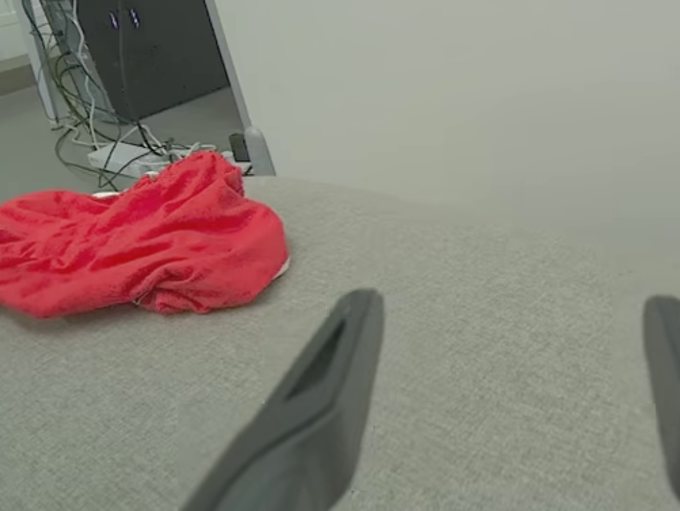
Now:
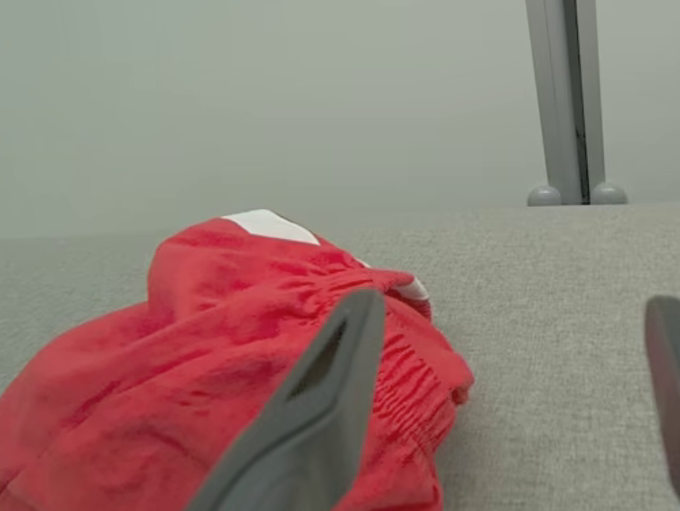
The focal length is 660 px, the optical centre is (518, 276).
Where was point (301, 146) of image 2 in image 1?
[656, 141]
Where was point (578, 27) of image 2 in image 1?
out of view
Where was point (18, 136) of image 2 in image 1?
[373, 70]
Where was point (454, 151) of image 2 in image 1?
out of view
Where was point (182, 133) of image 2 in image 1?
[531, 101]
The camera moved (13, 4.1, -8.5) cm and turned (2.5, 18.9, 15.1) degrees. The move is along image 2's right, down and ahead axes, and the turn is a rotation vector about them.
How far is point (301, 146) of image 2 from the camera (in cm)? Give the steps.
In image 1: (656, 141)
Lens distortion: small
Corrected for the turn = (656, 141) rotated by (-2.5, -18.9, -15.1) degrees = (402, 169)
Shift in x = 402 - 301 = 101 px
Pixels from centre = 402 - 518 = -116 px
Depth = (focal length * move right - pixels from centre * move ahead) / shift = (660 * 13 - (-116) * (-8.5)) / 101 = (8580 - 986) / 101 = 7594 / 101 = 75.2 cm
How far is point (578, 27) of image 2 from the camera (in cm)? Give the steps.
In image 1: out of view, so can't triangulate
Estimated depth ~ 63.4 cm
